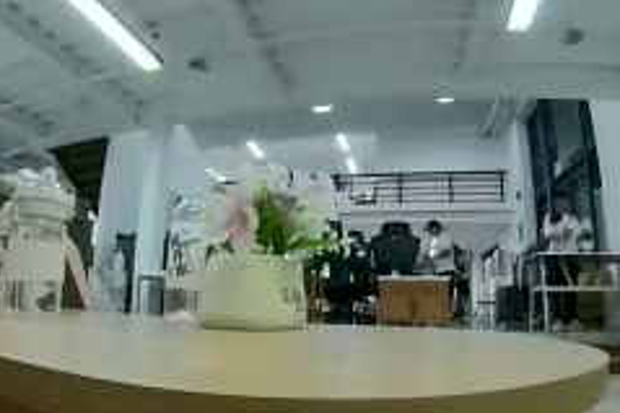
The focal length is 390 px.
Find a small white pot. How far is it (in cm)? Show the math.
Location: (247, 292)
Edges: (201, 290), (302, 290)
Span in pixels = 302 - 201 = 101 px
Physical span ~ 10.5 cm
Distance from the camera = focal length * physical span / span in pixels = 390 * 10.5 / 101 = 40.5 cm
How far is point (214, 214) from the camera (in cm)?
37.3
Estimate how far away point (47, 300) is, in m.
0.47
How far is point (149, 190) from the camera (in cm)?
427.1
